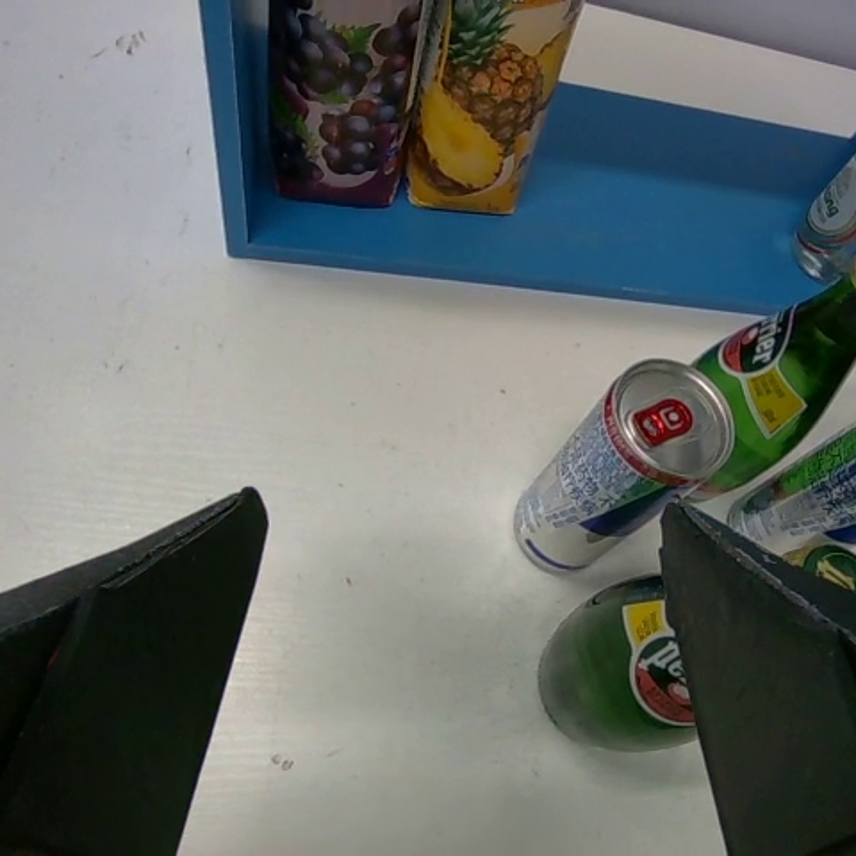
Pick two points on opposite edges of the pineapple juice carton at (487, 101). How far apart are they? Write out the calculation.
Real size ~ 7.1 cm
Edge pixels: (418, 93), (545, 109)
Size in pixels = sqrt((545 - 418)**2 + (109 - 93)**2) = 128 px
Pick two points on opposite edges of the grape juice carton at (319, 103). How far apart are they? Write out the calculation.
Real size ~ 7.4 cm
Edge pixels: (270, 103), (411, 103)
Size in pixels = 411 - 270 = 141 px
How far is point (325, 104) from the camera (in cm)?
35.6
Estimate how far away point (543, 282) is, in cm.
44.8
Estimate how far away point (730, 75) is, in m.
0.619
